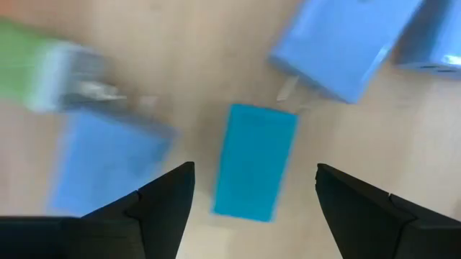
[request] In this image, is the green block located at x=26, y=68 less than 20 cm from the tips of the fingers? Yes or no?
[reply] Yes.
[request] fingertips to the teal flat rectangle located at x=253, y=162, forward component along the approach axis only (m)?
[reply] 0.010 m.
